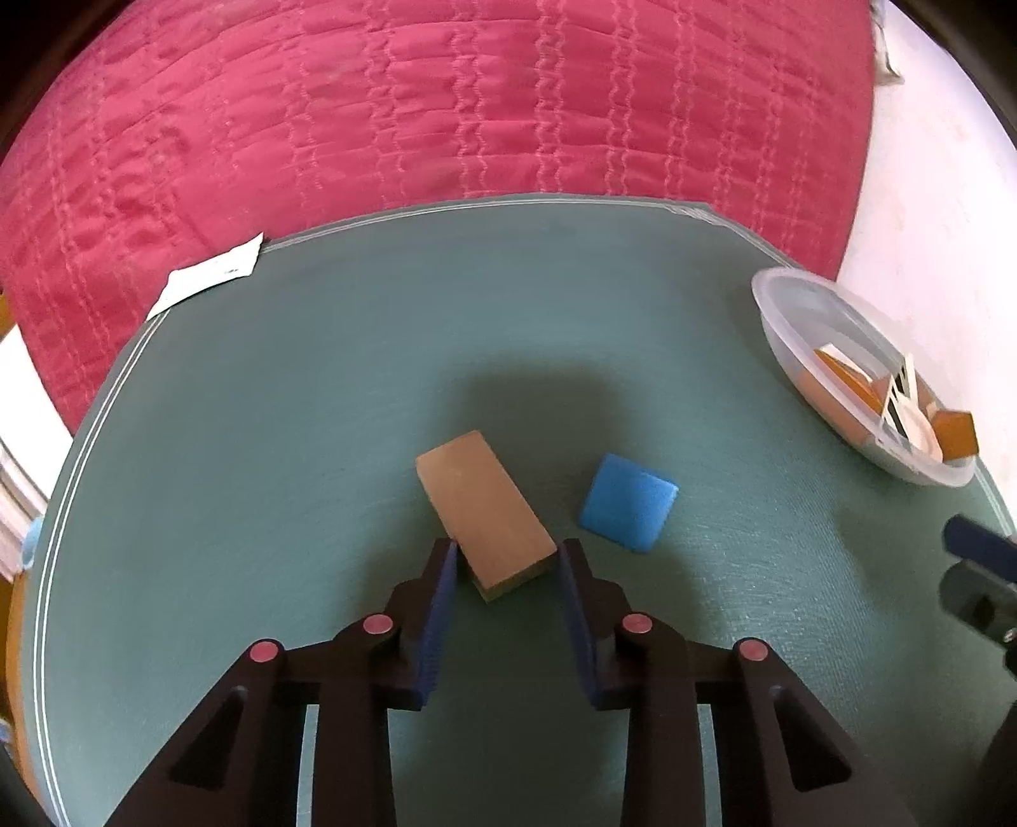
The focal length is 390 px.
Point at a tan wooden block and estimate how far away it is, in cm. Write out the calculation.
Position in the image: (506, 546)
Endpoints: (447, 532), (519, 491)
Size in pixels = √((519 − 447)² + (532 − 491)²) = 83 px
Physical size ≈ 2.8 cm
Depth = focal length × physical size / size in pixels = 390 × 2.8 / 83 = 13.2 cm
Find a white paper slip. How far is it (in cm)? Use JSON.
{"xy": [234, 263], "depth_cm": 31.8}
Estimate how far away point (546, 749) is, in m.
0.09
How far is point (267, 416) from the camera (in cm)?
17.8
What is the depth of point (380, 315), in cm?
23.6
